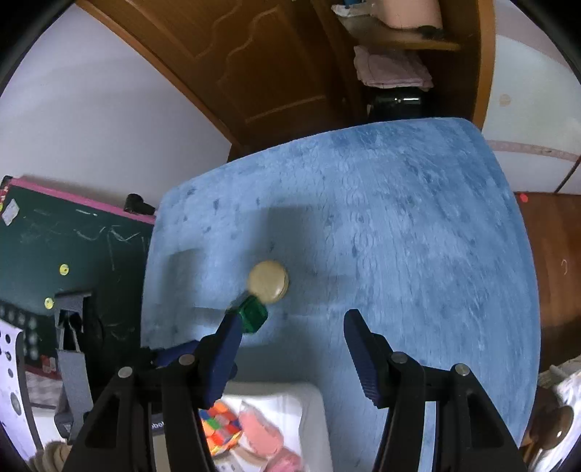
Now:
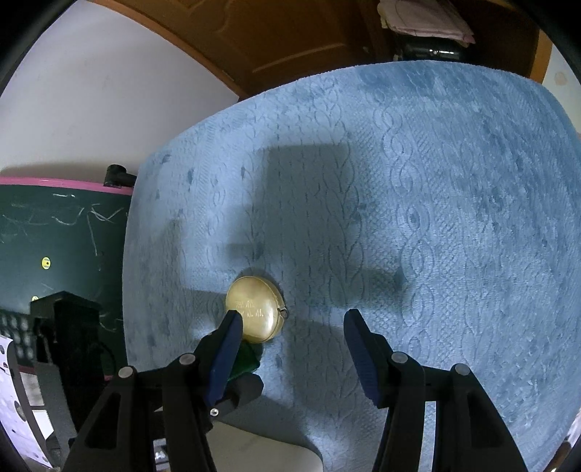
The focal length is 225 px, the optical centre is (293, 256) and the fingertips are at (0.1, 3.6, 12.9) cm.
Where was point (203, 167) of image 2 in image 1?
[226, 199]
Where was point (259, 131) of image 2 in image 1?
[267, 176]
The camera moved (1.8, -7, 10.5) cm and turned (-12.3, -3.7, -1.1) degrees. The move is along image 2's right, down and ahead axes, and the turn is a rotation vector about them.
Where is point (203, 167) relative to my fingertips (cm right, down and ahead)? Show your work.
In image 1: (226, 199)
Lens distortion: too large to triangulate
Depth ≈ 23.4 cm
Right of the camera ≈ -10.6 cm
Down from the camera ≈ -10.5 cm
From the fingertips = (right, down, depth) - fingertips = (-10.6, -10.5, 23.4) - (0.1, 3.6, 12.9) = (-10.7, -14.1, 10.5) cm
Between the fingers? no
